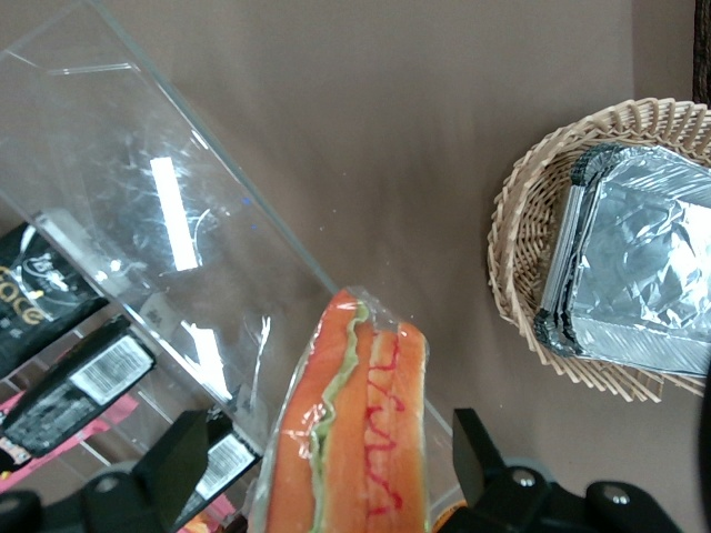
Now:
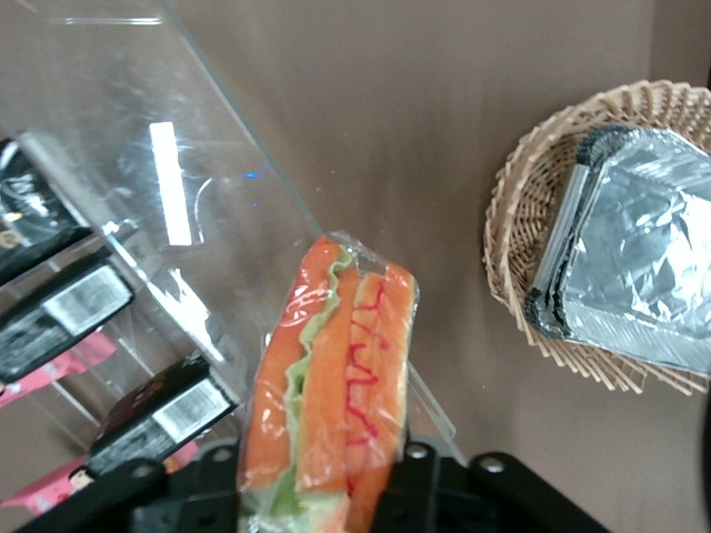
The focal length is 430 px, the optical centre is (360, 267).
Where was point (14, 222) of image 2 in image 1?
[37, 299]
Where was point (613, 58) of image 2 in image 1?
[597, 76]
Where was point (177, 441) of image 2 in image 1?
[206, 497]
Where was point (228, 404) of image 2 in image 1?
[253, 457]
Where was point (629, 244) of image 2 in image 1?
[632, 256]
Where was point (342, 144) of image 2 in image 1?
[341, 184]
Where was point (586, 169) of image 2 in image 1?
[581, 189]
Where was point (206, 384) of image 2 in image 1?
[230, 440]
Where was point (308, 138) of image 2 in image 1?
[308, 181]
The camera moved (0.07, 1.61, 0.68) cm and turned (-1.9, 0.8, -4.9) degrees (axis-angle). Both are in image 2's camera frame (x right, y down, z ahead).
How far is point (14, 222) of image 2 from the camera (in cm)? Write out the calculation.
Same point in image 1: (37, 299)
Lens distortion: small
With the camera's turn undone = (37, 299) rotated by (1.9, -0.8, 4.9) degrees = (27, 257)
Disparity in y = 257 - 222 = 35 px
Pixels from centre = 257 - 267 = -10 px
Depth = (focal length * move down - pixels from centre * move ahead) / disparity = (430 * 1.61 - (-10) * 0.68) / 35 = (692.3 - (-6.8)) / 35 = 699.1 / 35 = 20.0 cm
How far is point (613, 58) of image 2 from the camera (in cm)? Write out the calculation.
Same point in image 1: (597, 76)
Lens distortion: small
With the camera's turn undone = (597, 76) rotated by (1.9, -0.8, 4.9) degrees = (609, 81)
Disparity in y = 81 - 58 = 23 px
Pixels from centre = 81 - 267 = -186 px
Depth = (focal length * move down - pixels from centre * move ahead) / disparity = (430 * 1.61 - (-186) * 0.68) / 23 = (692.3 - (-126.48)) / 23 = 818.78 / 23 = 35.6 cm
